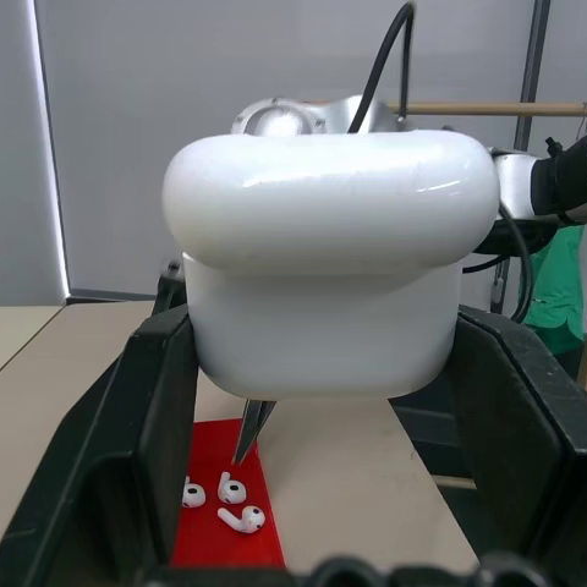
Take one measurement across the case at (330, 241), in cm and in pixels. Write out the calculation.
Physical span ~ 4.7 cm
Edge pixels: (329, 133), (332, 394)
Span in pixels = sqrt((332 - 329)**2 + (394 - 133)**2) = 261 px
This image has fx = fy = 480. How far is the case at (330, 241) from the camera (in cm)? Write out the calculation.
Depth = focal length * physical span / span in pixels = 480 * 4.7 / 261 = 8.6 cm
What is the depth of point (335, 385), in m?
0.090
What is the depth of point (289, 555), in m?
0.270
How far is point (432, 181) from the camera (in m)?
0.070
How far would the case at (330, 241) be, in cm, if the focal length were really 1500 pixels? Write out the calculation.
Depth = focal length * physical span / span in pixels = 1500 * 4.7 / 261 = 27.0 cm
